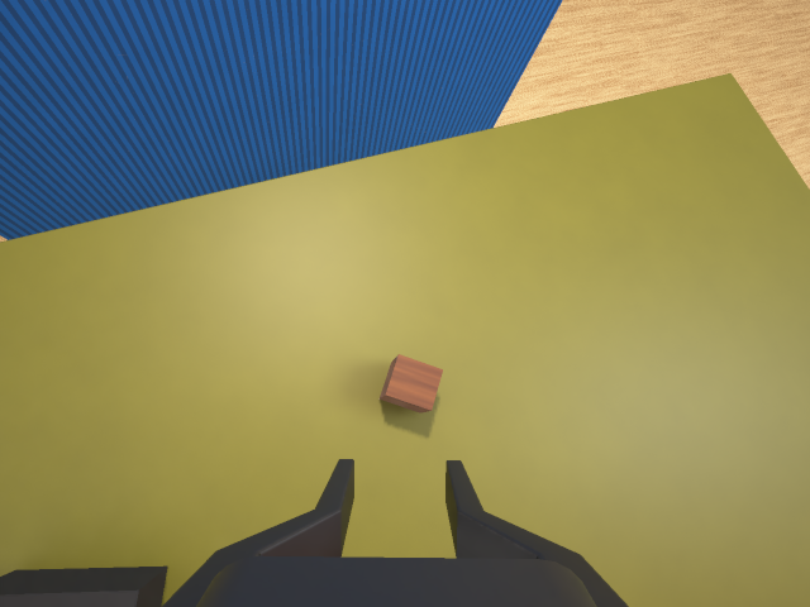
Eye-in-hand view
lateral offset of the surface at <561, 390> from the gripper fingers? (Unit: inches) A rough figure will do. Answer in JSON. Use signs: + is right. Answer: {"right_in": 5}
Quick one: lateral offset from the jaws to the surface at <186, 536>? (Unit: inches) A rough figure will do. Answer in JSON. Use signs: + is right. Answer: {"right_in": -6}
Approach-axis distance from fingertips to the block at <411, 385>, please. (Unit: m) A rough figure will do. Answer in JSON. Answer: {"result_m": 0.16}
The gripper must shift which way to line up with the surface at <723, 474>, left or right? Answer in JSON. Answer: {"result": "right"}
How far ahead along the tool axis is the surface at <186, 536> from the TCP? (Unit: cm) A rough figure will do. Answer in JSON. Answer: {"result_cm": 13}
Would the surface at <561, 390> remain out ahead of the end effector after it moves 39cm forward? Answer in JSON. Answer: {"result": false}
